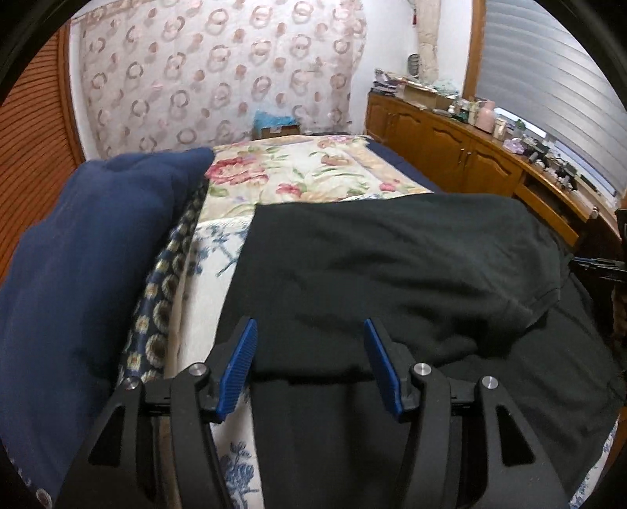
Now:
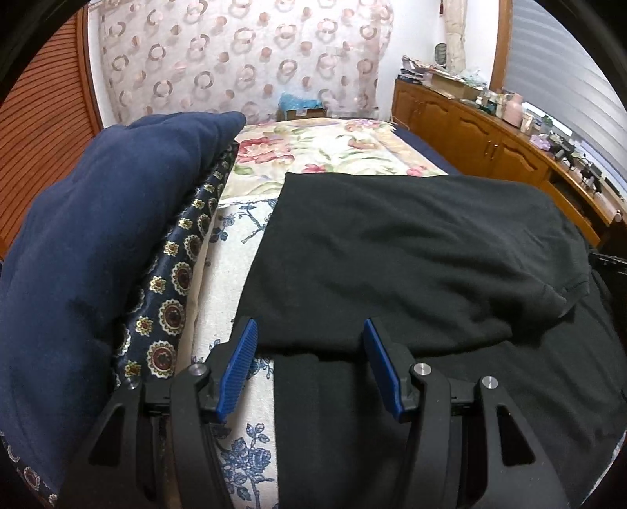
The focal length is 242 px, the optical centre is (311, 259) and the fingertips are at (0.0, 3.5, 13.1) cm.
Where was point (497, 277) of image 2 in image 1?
[460, 297]
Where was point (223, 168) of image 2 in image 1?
[195, 206]
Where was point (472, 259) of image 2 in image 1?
[434, 281]
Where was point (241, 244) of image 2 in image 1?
[215, 278]
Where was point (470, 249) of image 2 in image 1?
[433, 272]
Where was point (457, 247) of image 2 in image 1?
[421, 270]
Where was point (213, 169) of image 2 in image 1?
[186, 208]
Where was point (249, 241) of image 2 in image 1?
[223, 275]
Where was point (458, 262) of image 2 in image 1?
[422, 284]
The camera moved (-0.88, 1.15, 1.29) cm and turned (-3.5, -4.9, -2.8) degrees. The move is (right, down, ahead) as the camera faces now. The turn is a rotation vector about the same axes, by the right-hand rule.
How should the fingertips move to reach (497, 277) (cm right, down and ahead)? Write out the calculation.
In image 1: (460, 297)
Lens distortion: too large to triangulate
Depth ≈ 13.6 cm
Right of the camera ≈ 13.4 cm
Down from the camera ≈ 1.3 cm
Offset = (right, down, depth) - fingertips = (13.4, 1.3, 13.6) - (0.0, 3.5, 13.1) = (13.4, -2.2, 0.5) cm
Between the fingers? no
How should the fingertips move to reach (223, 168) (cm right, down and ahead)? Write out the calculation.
In image 1: (195, 206)
Lens distortion: too large to triangulate
Depth ≈ 16.4 cm
Right of the camera ≈ -6.6 cm
Down from the camera ≈ -6.9 cm
Offset = (right, down, depth) - fingertips = (-6.6, -6.9, 16.4) - (0.0, 3.5, 13.1) = (-6.6, -10.4, 3.3) cm
Between the fingers? no
